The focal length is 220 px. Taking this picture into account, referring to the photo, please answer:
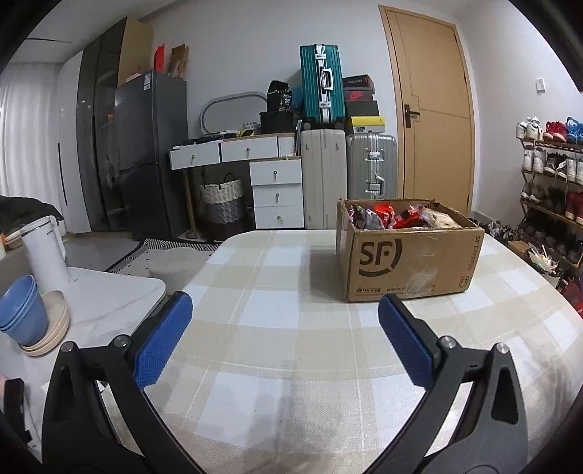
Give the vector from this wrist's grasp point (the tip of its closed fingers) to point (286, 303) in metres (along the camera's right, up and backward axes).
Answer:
(-0.001, -0.080, -0.201)

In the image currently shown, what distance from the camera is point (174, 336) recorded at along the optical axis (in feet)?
0.276

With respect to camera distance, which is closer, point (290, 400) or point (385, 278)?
point (290, 400)

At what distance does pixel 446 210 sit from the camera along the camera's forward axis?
37.2cm

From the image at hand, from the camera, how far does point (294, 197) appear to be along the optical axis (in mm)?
1813

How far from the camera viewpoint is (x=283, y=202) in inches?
72.80

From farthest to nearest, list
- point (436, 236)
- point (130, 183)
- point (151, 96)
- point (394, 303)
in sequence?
point (130, 183) > point (151, 96) > point (436, 236) > point (394, 303)

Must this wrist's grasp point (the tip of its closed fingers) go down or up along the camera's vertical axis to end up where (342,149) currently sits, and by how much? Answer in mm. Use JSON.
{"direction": "up", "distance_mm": 637}

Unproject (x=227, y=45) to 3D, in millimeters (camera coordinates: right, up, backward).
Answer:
(-705, 2171, -1917)

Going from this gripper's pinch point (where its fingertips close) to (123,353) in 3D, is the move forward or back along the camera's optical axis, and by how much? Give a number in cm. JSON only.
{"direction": "back", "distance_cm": 7.7}

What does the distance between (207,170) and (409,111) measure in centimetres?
228.7

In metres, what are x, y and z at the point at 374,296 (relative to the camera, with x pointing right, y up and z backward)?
(0.132, -0.102, -0.308)

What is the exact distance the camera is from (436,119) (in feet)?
6.518

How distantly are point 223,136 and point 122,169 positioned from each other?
131.8 cm

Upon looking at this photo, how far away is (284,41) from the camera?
186.0cm

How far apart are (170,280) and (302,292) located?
0.998 metres

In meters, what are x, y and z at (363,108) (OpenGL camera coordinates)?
(0.657, 1.036, -1.645)

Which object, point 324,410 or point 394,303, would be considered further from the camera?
point 324,410

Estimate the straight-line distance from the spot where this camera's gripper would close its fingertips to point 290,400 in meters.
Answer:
0.149

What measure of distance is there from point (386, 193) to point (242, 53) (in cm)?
218.0

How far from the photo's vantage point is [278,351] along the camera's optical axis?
24.4 cm

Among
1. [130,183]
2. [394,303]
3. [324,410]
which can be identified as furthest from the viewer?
[130,183]

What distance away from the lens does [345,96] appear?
167.3 centimetres

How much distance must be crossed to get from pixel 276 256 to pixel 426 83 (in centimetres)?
280.7

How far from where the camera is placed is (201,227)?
213.3 cm

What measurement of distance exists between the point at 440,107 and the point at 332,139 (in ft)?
5.660

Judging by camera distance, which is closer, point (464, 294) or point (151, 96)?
point (464, 294)
